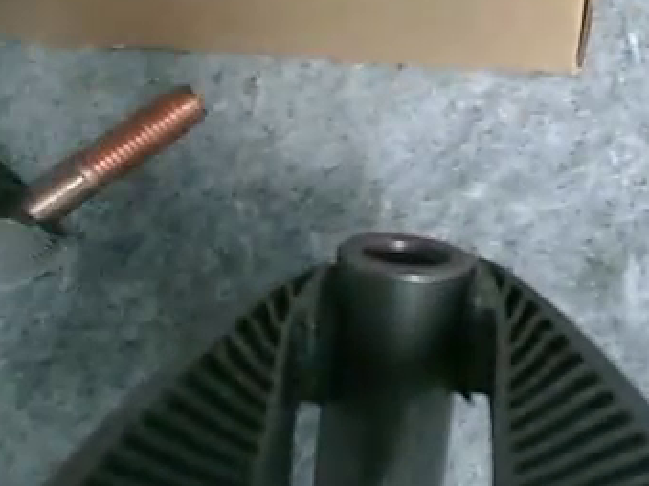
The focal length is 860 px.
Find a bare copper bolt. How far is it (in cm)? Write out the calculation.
Position in the image: (165, 119)
Opposite edges: (25, 215), (198, 98)
Size in pixels = sqrt((198 - 25)^2 + (215 - 98)^2) = 209 px
Physical size ≈ 4.4 cm
Depth = focal length * physical size / size in pixels = 860 * 4.4 / 209 = 18.1 cm
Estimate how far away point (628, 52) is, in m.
0.196
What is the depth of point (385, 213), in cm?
18.7
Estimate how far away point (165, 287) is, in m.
0.186
